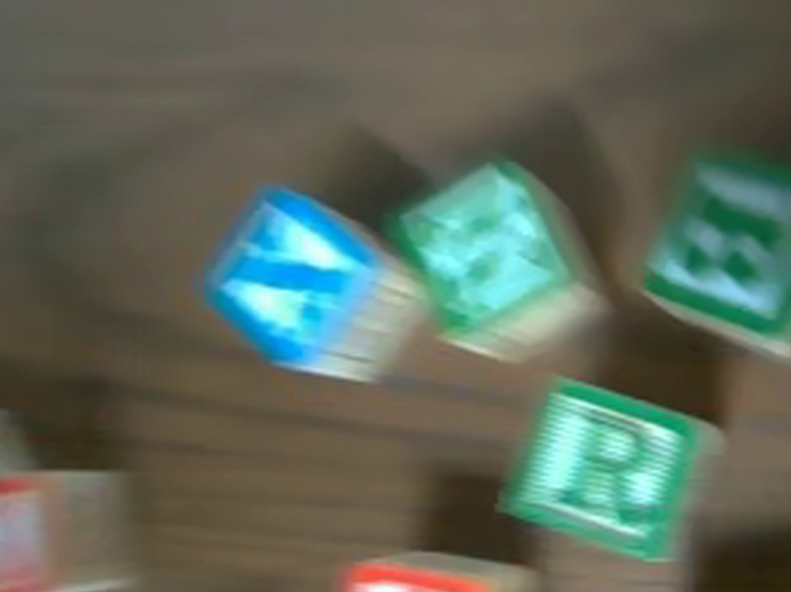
how wide is the green-lettered cube located at (x=603, y=477), more than 20 millimeters? yes
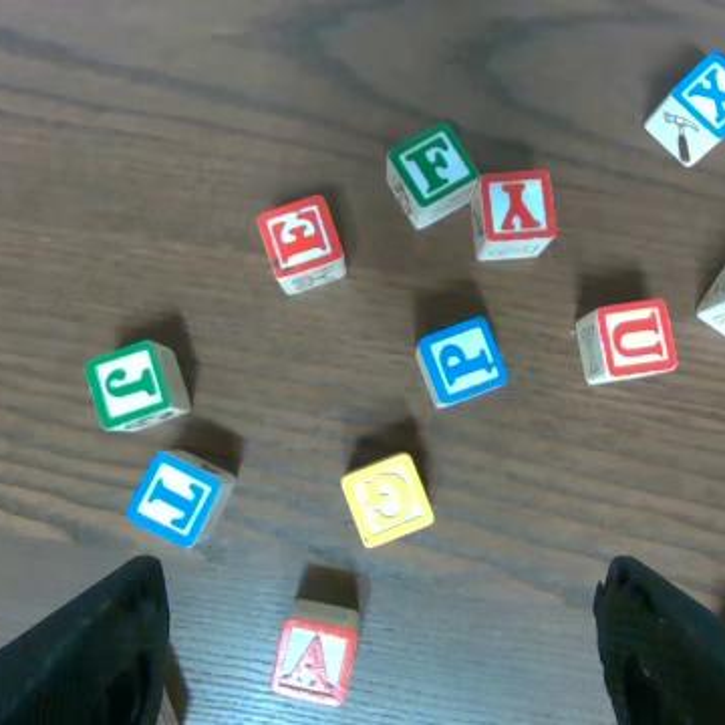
how wide is the blue-framed cube located at (x=460, y=355), more than 10 millimeters? yes
